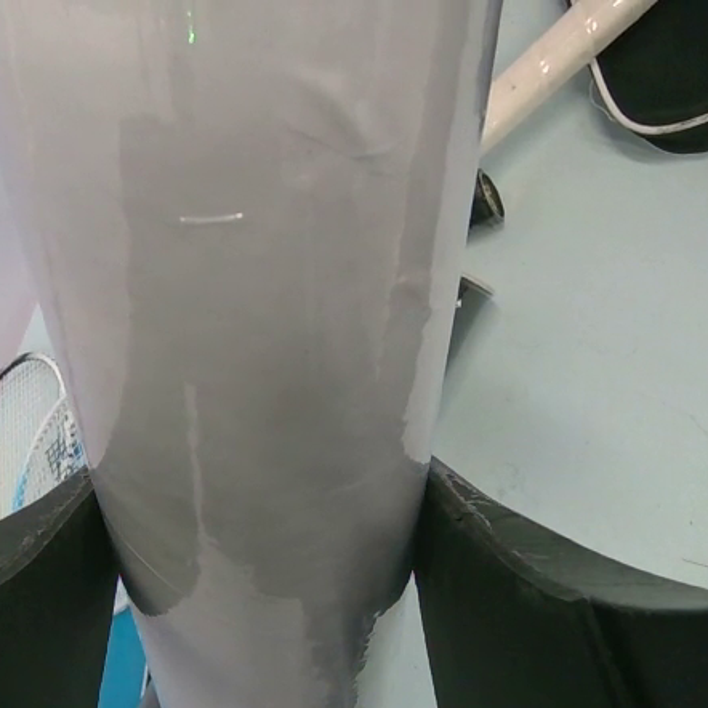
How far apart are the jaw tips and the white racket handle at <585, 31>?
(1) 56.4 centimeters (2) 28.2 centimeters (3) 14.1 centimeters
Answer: (2) 28.2 centimeters
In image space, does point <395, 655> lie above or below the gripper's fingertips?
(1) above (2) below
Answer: (2) below
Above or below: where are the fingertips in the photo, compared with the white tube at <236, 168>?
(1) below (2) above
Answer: (1) below
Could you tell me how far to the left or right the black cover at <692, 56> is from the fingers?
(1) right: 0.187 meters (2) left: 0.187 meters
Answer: (1) right: 0.187 meters
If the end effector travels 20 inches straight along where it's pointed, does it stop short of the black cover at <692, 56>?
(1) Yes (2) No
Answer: (2) No
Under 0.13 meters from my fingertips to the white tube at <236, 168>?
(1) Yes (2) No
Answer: (1) Yes
